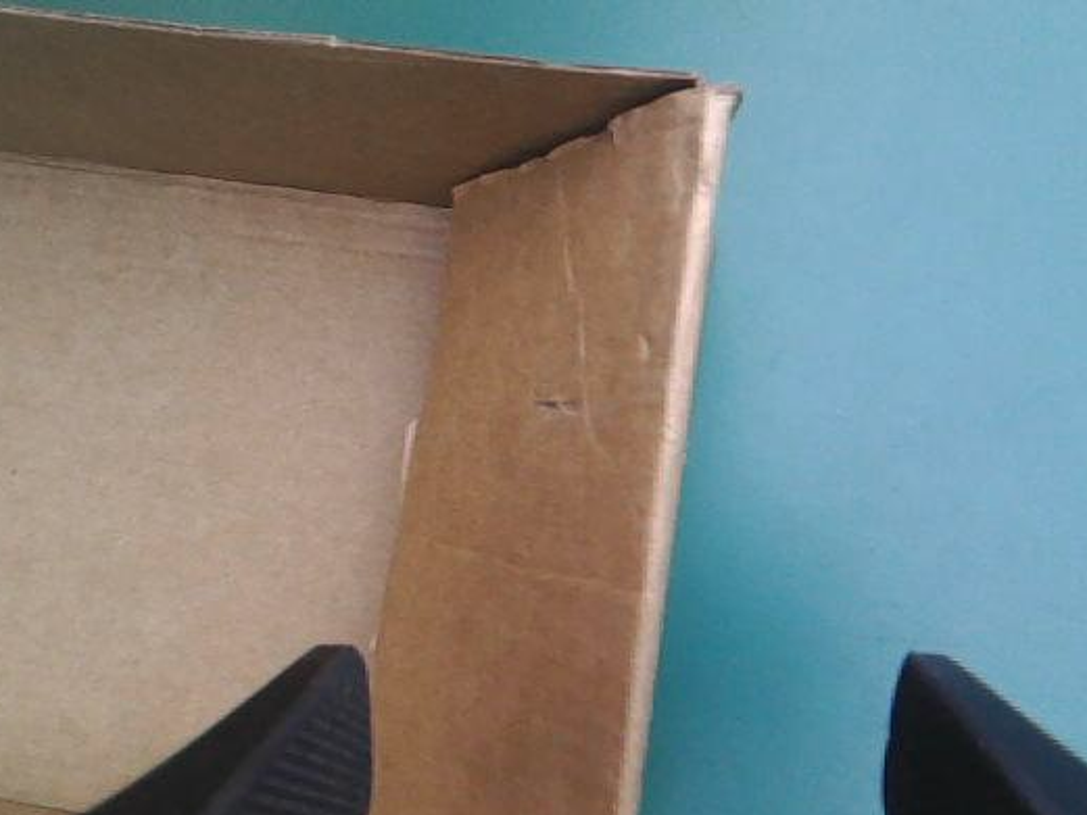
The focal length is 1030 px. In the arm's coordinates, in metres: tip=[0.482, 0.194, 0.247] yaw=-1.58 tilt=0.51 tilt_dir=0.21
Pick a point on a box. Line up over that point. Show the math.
Box: pixel (288, 286)
Where the gripper would land: (661, 684)
Offset right in the picture ≈ -0.114 m
Offset up in the picture ≈ 0.099 m
Picture right, in the arm's axes = (cos(yaw), sin(yaw)) = (cos(-1.58), sin(-1.58)) = (-0.009, -1.000)
Picture up, in the arm's axes = (-sin(yaw), cos(yaw)) = (1.000, -0.009)
Move = offset right · picture right + offset up · picture up = -0.114 · (-0.009, -1.000) + 0.099 · (1.000, -0.009) = (0.100, 0.113) m
New position = tip + move = (0.482, 0.194) + (0.100, 0.113) = (0.582, 0.307) m
Length of the move = √(0.100² + 0.113²) = 0.151 m
Lined up already (within 0.02 m)? 0.151 ≥ 0.02, so no
